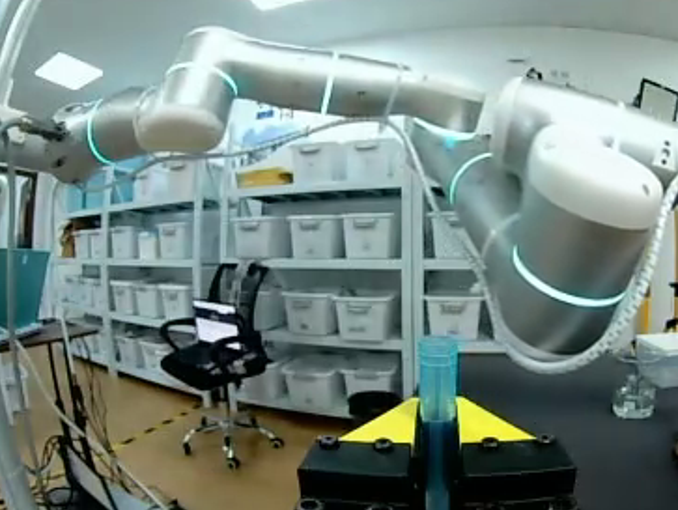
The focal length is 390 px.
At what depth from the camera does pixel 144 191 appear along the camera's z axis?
2770 millimetres

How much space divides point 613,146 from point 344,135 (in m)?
2.51

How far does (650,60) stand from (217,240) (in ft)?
10.83

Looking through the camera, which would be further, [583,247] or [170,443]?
[170,443]

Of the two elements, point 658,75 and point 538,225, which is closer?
point 538,225

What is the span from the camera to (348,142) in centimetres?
214.5

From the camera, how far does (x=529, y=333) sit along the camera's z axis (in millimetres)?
278

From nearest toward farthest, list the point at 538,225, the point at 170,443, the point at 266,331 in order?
the point at 538,225 < the point at 170,443 < the point at 266,331

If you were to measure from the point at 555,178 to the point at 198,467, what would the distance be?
1939mm

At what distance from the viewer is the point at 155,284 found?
265.1cm

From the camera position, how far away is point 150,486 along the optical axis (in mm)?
1401

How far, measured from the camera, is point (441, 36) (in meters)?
2.44

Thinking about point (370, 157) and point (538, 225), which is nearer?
point (538, 225)

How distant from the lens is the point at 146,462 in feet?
5.28

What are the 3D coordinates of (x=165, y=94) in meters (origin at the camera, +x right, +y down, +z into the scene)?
(-0.255, -0.217, 0.483)

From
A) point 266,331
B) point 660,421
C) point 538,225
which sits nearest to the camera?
point 538,225

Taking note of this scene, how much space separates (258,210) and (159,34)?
1.70m

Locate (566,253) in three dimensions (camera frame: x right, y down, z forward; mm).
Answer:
(153, -2, 235)

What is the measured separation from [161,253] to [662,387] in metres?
2.85

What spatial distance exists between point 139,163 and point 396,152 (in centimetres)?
247.0

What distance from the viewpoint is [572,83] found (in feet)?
6.89

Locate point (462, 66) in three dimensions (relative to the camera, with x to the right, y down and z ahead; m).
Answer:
(0.778, -1.300, 2.380)

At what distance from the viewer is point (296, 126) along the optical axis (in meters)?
2.81
